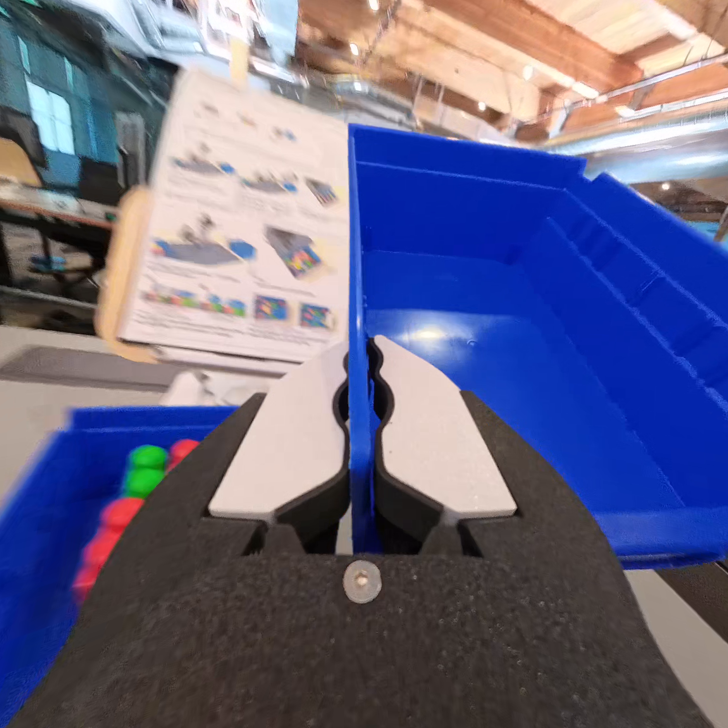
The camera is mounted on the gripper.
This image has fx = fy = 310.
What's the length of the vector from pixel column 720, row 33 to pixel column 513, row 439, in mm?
4680 millimeters

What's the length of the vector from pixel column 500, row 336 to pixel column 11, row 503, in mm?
380 millimeters

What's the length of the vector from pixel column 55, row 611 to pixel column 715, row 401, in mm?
475 millimeters

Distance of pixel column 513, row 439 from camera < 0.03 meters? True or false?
false

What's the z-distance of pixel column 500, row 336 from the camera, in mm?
Looks like 256 millimeters.

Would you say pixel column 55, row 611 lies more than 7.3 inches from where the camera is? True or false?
true

